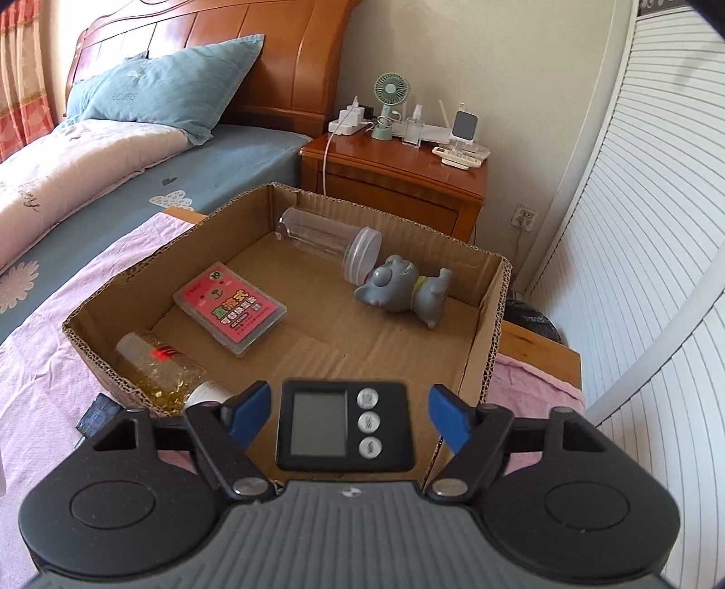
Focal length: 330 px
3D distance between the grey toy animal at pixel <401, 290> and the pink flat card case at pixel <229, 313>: 14 centimetres
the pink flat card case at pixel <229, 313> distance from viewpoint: 25 centimetres
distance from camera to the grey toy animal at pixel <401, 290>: 27 centimetres
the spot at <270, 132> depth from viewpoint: 91 centimetres
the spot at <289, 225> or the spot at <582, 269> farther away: the spot at <582, 269>
